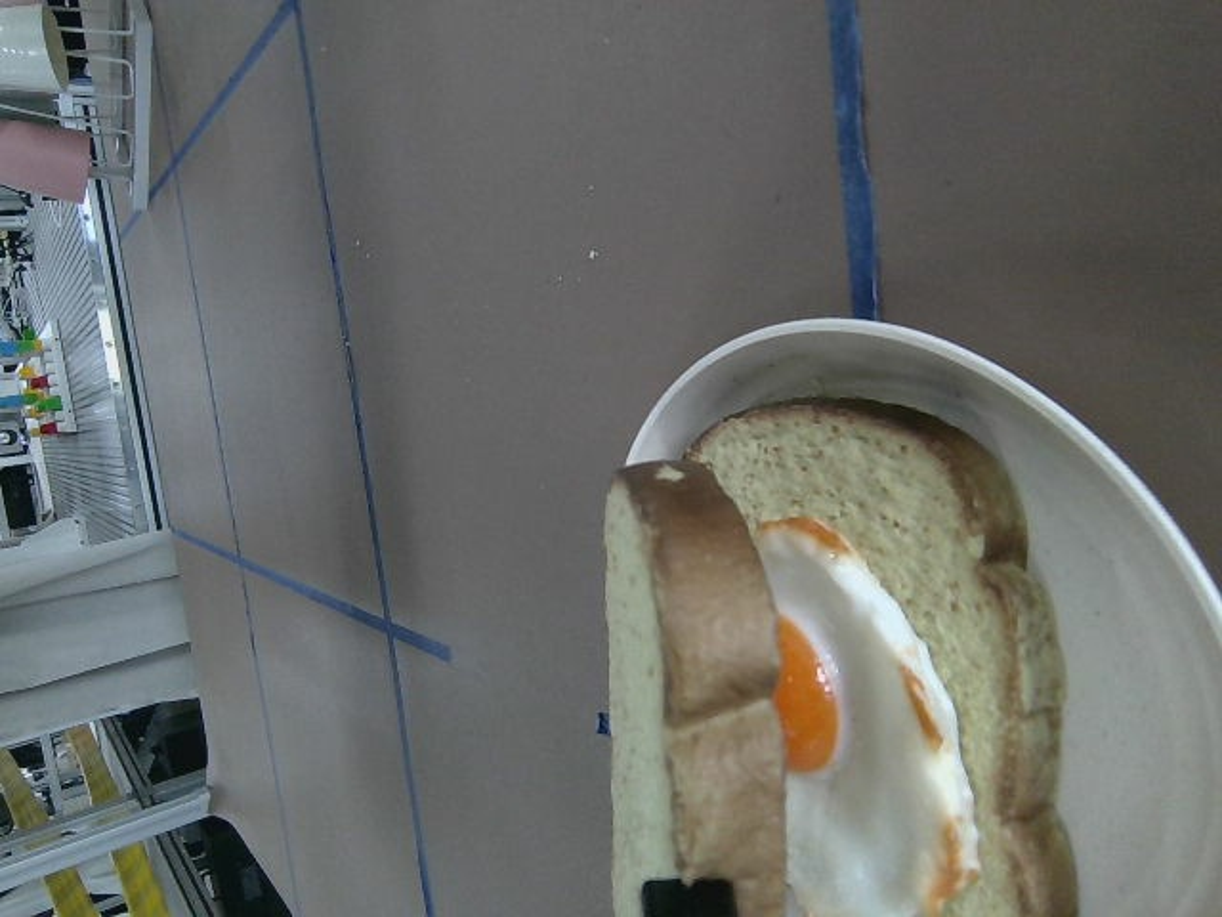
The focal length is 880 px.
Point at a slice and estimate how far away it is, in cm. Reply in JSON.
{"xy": [697, 746], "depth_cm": 12.2}
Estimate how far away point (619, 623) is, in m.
0.15
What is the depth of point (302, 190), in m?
0.58
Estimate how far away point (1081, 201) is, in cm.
19.0
